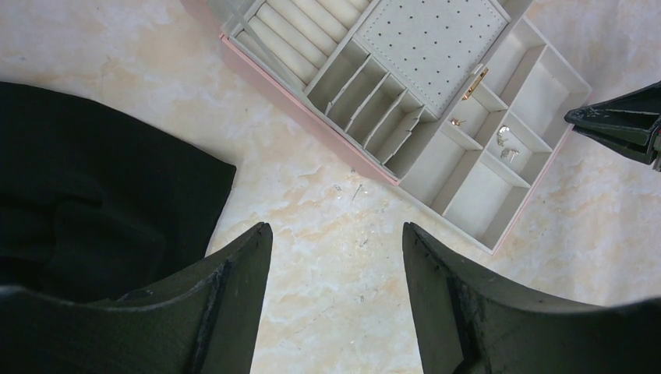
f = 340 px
Question: How far is the spot at pixel 633,44 from where the picture was taken? Report lengths in centimeters.
Answer: About 43.1 centimeters.

Question: Is the spot at pixel 549,231 nearer the camera than the spot at pixel 309,208, or is it the reverse?
Answer: The spot at pixel 309,208.

Question: The spot at pixel 630,97 vs the spot at pixel 39,236, which is nearer the lens?
Answer: The spot at pixel 39,236.

Question: distance the spot at pixel 369,341 and the spot at pixel 549,231
Report lengths in centimeters.
Answer: About 27.4 centimeters.

Question: What is the depth value of the spot at pixel 305,272? Report lengths in centimeters.
Answer: About 34.9 centimeters.

Question: what depth is the spot at pixel 369,341 at
Report lengths in centimeters.
Answer: About 38.3 centimeters.

